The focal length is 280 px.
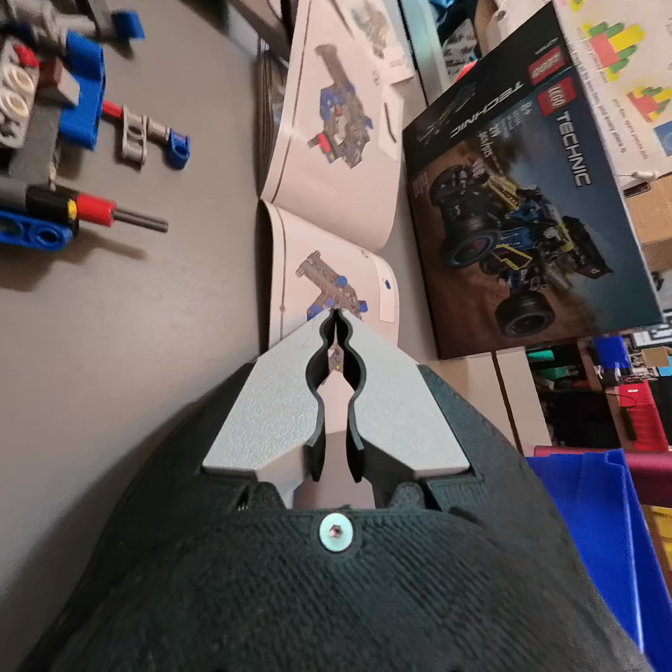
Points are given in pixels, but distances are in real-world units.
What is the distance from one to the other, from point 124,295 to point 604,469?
32.9 cm

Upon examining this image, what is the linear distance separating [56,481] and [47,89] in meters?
0.12

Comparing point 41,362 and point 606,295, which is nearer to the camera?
point 41,362

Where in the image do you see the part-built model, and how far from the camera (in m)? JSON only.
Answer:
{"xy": [36, 109], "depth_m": 0.085}

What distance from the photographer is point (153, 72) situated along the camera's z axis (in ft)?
0.43

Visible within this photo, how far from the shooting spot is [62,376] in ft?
0.29

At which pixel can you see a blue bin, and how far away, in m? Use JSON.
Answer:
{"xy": [600, 545], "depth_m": 0.153}

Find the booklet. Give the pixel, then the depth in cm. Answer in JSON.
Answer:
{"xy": [327, 145], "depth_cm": 17.3}

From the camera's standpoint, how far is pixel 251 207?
154mm

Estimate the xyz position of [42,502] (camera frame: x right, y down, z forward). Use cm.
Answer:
(-8.4, 4.8, 8.1)

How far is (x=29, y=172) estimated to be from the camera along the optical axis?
0.08m

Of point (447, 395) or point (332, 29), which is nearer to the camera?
point (447, 395)

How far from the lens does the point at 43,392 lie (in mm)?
86

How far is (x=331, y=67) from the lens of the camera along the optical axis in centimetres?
17.6

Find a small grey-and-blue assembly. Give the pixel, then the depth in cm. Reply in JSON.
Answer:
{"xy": [152, 138], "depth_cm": 12.5}

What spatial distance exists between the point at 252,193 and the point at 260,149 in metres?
0.03

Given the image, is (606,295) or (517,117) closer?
(606,295)

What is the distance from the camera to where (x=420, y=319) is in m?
0.26

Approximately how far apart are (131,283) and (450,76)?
10.080 ft

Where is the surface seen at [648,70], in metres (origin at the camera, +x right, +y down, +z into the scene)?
(0.297, -0.252, 0.269)

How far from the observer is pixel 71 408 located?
8.9 centimetres
